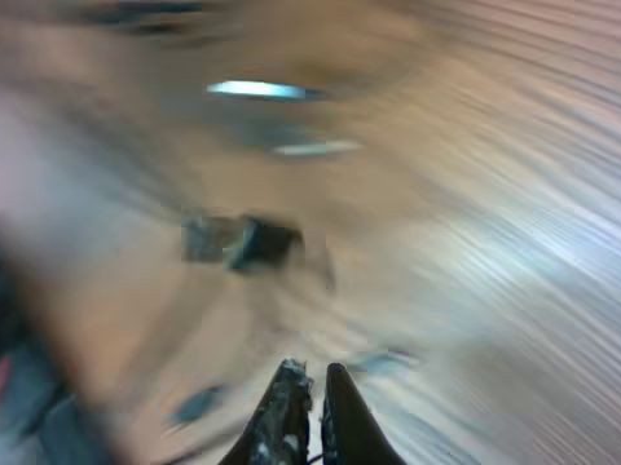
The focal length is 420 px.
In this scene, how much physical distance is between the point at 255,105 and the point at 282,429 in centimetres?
28.0

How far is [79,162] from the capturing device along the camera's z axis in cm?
41.6

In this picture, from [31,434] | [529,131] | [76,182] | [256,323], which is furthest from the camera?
[76,182]

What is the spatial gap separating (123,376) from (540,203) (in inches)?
12.74

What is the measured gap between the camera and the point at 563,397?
0.626ft

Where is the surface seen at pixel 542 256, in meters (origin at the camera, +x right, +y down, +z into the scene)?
(0.115, 0.012, 0.204)

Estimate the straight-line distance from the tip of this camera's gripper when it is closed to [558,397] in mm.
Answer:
155

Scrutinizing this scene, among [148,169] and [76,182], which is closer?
[148,169]

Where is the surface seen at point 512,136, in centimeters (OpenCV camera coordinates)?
(10.8, -5.1, 21.9)

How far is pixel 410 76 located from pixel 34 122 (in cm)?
43.1

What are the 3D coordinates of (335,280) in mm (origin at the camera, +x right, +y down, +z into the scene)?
(16, 30, 258)

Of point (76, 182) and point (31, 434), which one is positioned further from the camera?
point (76, 182)

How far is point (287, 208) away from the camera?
284 mm

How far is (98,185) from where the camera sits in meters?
0.395

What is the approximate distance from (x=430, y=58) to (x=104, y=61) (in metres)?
0.335

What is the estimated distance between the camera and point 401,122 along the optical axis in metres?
0.253

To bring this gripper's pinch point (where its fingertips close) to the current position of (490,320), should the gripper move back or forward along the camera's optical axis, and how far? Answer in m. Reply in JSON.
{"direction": "forward", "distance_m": 0.116}

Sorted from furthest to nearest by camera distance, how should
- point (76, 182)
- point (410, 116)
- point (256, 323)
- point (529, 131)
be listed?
point (76, 182), point (256, 323), point (410, 116), point (529, 131)

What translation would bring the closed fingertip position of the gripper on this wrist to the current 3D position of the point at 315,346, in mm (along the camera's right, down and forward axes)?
(0, 36, 163)

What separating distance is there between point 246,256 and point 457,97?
0.557 ft

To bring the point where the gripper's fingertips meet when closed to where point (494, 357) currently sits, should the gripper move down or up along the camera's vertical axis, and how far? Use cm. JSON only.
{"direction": "down", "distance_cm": 2.8}

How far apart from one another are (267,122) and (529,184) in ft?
0.591

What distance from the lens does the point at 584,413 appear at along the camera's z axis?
0.186 metres

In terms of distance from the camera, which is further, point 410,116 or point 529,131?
point 410,116

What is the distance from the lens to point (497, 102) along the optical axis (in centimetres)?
22.6

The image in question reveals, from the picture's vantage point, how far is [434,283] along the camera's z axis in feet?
0.749

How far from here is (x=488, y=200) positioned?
0.221m
